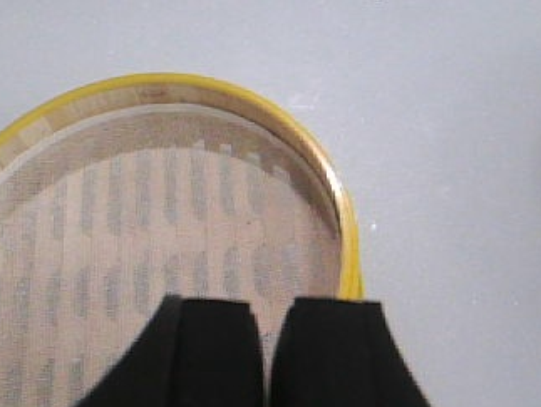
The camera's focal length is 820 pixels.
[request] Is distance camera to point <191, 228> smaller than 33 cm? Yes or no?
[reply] No
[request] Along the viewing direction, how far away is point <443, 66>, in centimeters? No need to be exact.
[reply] 51 cm
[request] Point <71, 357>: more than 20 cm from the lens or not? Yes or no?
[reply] Yes
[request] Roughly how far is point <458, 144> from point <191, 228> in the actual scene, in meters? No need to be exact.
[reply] 0.16 m
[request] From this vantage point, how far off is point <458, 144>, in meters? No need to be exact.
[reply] 0.48 m
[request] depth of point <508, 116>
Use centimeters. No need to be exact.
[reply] 49 cm
